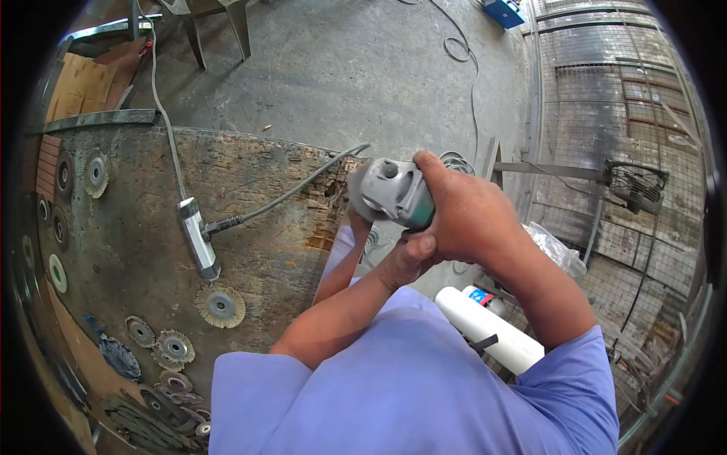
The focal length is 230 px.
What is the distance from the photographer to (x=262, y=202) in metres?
0.328

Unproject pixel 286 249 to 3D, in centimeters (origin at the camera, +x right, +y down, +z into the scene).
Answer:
(-13.4, 3.0, 36.3)

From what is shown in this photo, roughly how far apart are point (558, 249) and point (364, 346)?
1.490 meters

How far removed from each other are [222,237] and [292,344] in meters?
0.194

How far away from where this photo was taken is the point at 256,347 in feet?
1.258

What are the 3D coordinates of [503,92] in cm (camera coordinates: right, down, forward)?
(109.0, -112.5, 141.0)

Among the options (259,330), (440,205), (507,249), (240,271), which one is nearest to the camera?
(507,249)

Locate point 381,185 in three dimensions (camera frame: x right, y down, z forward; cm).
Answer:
(1.4, -5.1, 25.5)

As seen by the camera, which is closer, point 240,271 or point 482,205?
point 482,205

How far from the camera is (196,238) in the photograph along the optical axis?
261 mm

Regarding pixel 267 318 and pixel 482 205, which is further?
pixel 267 318

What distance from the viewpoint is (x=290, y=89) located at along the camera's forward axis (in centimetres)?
92.6

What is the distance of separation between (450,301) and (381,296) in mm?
1336

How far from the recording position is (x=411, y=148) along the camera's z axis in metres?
1.214

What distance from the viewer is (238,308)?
0.342 meters

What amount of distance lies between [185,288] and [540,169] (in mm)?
1736

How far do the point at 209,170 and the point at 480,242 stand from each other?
36.4cm

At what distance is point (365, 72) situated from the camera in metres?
1.022

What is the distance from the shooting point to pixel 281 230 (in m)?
0.351

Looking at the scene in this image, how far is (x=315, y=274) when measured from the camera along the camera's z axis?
391 mm

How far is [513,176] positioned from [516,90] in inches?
32.34

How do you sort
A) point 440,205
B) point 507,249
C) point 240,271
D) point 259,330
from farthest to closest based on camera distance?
point 259,330 → point 240,271 → point 440,205 → point 507,249
